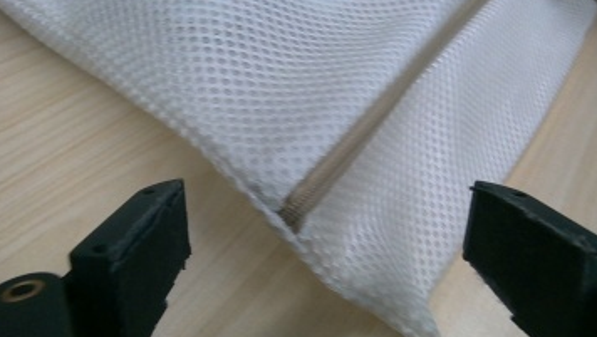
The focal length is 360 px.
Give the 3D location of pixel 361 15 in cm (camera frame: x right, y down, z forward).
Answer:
(3.4, -8.3, 20.0)

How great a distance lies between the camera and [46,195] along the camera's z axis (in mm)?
142

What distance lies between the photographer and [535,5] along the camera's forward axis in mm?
240

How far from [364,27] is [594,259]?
0.162 m

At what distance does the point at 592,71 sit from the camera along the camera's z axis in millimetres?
241

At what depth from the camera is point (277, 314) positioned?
0.424 feet

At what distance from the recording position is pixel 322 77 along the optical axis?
171 mm

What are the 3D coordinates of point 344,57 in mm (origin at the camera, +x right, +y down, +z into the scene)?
(23, -55, 181)

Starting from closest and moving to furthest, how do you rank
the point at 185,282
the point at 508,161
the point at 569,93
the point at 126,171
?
the point at 185,282 → the point at 126,171 → the point at 508,161 → the point at 569,93

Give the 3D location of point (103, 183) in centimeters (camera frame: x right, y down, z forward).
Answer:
(-8.1, 0.6, 14.8)

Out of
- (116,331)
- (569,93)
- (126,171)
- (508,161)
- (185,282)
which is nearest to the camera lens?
(116,331)

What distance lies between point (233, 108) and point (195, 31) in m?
0.039

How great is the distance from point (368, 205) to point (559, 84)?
0.167 m

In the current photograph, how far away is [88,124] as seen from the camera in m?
0.163

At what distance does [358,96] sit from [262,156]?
0.054m

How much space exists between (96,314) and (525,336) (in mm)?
149

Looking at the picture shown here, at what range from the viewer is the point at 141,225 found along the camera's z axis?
2.70 inches

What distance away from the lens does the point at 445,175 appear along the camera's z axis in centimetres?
16.1

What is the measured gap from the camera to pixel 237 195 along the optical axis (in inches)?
6.05

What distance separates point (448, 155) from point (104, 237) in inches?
5.76

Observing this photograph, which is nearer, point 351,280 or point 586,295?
point 586,295

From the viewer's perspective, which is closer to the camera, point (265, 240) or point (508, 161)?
point (265, 240)

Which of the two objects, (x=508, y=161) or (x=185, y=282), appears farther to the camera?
(x=508, y=161)
